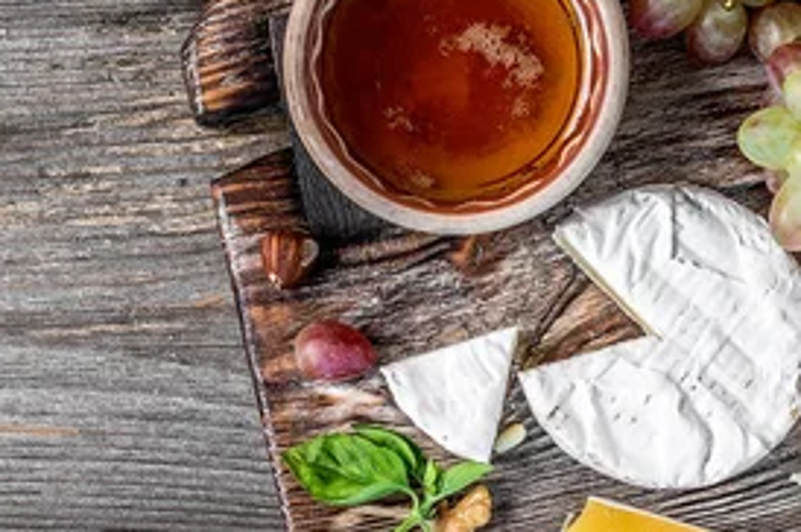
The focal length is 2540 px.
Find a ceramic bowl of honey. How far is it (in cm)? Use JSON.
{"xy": [457, 62], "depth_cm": 81.2}
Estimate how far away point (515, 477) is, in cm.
83.6
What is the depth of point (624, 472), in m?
0.823
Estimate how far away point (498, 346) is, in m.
0.828
